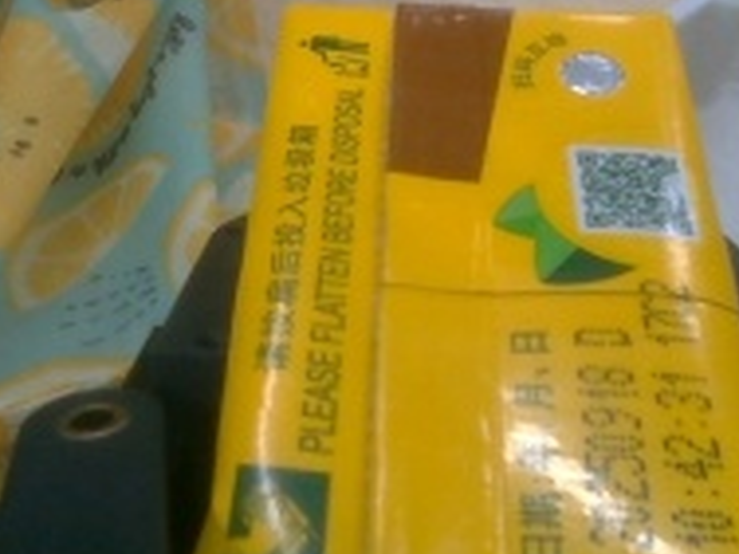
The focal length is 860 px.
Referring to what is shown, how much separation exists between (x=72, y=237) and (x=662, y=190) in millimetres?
103

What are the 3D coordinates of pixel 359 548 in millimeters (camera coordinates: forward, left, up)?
(66, 1, -20)

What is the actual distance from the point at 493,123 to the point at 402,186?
0.038 feet

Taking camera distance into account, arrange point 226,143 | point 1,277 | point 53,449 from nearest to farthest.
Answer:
point 53,449 → point 1,277 → point 226,143

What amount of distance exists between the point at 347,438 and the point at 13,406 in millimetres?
75

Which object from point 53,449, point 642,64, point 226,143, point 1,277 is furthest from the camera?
point 226,143

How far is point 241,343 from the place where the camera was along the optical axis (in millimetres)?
76

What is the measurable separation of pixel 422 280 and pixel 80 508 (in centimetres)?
3.4

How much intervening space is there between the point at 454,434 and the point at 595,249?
0.86 inches

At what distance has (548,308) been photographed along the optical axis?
0.08 m

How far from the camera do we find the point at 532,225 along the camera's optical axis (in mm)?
79

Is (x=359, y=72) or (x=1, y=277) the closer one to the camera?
(x=359, y=72)

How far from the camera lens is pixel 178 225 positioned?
0.14 metres

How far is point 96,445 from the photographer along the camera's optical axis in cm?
6.6

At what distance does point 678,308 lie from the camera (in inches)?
2.96

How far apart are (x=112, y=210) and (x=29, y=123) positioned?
0.02 metres

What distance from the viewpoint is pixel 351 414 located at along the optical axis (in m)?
0.07

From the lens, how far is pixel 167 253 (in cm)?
13.8

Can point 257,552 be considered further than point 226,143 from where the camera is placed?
No

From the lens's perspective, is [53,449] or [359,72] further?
[359,72]

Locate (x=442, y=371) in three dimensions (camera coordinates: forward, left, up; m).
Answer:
(0.073, -0.006, -0.008)

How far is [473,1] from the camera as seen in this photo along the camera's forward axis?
0.818 feet

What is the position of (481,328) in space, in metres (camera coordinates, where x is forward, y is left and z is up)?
(0.075, -0.010, -0.004)
